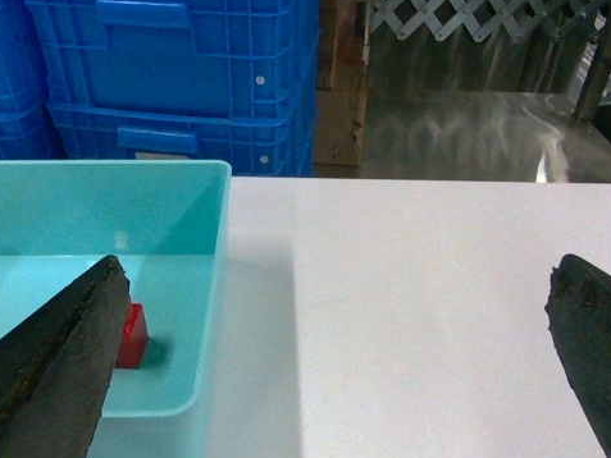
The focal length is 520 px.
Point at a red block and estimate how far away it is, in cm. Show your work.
Location: (133, 335)
Opposite edges: (128, 367), (142, 307)
Size in the image = √((142 - 128)² + (367 - 307)²) = 62 px
Actual size ≈ 4.3 cm
Distance = focal length × actual size / size in the image = 520 × 4.3 / 62 = 36.1 cm
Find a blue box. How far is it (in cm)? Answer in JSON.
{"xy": [199, 50], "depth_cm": 58.6}
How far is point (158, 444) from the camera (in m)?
0.250
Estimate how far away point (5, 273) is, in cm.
45.7
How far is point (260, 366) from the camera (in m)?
0.381
